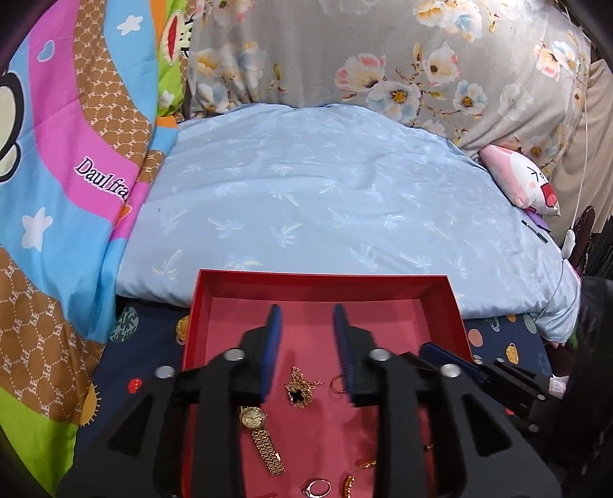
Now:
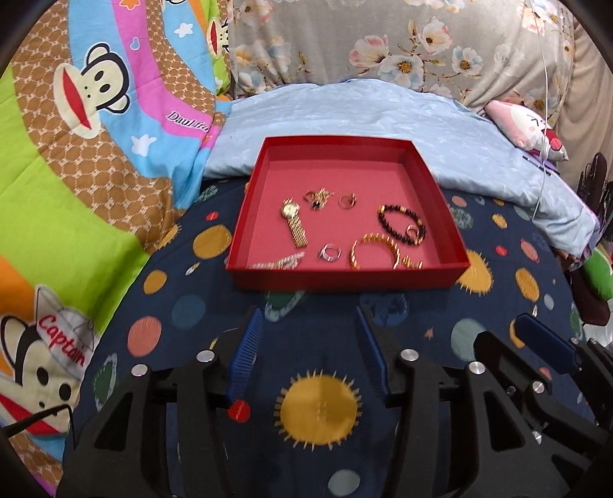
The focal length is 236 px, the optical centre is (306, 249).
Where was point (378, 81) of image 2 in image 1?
[364, 110]
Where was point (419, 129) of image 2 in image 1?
[423, 196]
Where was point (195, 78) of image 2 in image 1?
[127, 98]
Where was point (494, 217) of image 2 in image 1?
[508, 350]
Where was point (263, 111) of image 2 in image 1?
[216, 148]
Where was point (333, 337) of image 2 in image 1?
out of view
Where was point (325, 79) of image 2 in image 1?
[301, 101]
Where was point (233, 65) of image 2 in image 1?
[191, 74]
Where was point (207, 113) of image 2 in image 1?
[133, 159]
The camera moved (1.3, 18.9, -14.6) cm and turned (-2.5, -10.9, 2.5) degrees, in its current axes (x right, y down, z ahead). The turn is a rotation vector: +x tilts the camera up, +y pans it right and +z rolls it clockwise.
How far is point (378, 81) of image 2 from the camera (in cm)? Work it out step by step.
Same point in image 1: (364, 110)
Lens distortion: too large to triangulate
Estimated depth ≈ 84.8 cm
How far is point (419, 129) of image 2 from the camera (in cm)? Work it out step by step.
Same point in image 1: (423, 196)
Lens distortion: too large to triangulate
Estimated depth ≈ 54.4 cm
